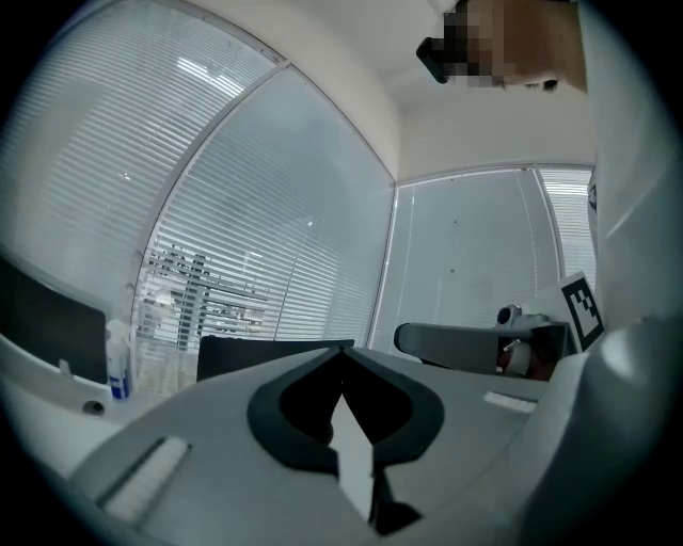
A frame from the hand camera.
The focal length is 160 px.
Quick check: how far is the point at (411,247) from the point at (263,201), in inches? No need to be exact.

My estimate is 38 in.

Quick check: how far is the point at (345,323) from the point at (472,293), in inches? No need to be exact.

My estimate is 30 in.

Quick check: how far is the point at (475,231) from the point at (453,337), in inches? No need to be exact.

My estimate is 43 in.

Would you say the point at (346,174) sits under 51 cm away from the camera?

No

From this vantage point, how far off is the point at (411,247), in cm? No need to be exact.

Close to 109 cm.

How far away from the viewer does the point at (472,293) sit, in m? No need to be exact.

0.77 m from the camera.

